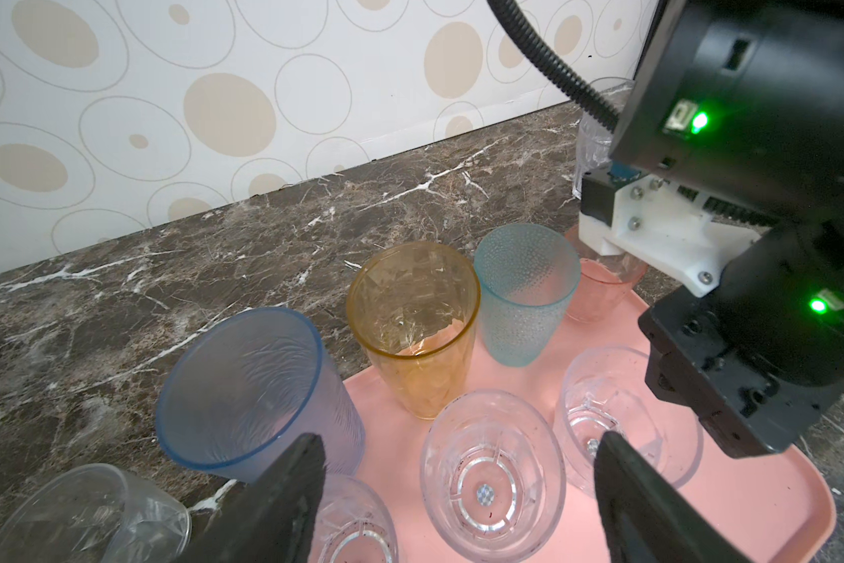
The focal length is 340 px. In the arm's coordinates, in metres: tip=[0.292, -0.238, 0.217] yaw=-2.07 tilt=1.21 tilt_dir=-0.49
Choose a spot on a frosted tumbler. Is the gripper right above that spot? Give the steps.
Frosted tumbler: pixel (255, 390)
Spot straight below the gripper: (460, 528)
Offset right in the picture ≈ -0.132 m
Offset up in the picture ≈ 0.066 m
Picture right, in the arm's axes = (cos(yaw), sin(yaw)) = (cos(-2.07), sin(-2.07)) = (-0.479, -0.878)
Picture up, in the arm's axes = (-sin(yaw), cos(yaw)) = (0.878, -0.479)
Move = offset right · picture right + offset up · picture up = -0.132 · (-0.479, -0.878) + 0.066 · (0.878, -0.479) = (0.121, 0.084) m
New position = tip + move = (0.292, -0.238) + (0.121, 0.084) = (0.413, -0.154) m
Length of the move = √(0.121² + 0.084²) = 0.147 m
Lined up (within 0.02 m)? 0.147 ≥ 0.02, so no
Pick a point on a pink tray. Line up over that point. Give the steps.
Pink tray: pixel (764, 498)
Spot straight below the gripper: (460, 528)
Offset right in the picture ≈ 0.229 m
Offset up in the picture ≈ 0.021 m
Picture right, in the arm's axes = (cos(yaw), sin(yaw)) = (cos(-2.07), sin(-2.07)) = (-0.479, -0.878)
Picture up, in the arm's axes = (-sin(yaw), cos(yaw)) = (0.878, -0.479)
Move = offset right · picture right + offset up · picture up = 0.229 · (-0.479, -0.878) + 0.021 · (0.878, -0.479) = (-0.091, -0.211) m
New position = tip + move = (0.292, -0.238) + (-0.091, -0.211) = (0.201, -0.449) m
Length of the move = √((-0.091)² + (-0.211)²) = 0.230 m
Lined up before the move (within 0.02 m)? 0.230 ≥ 0.02, so no
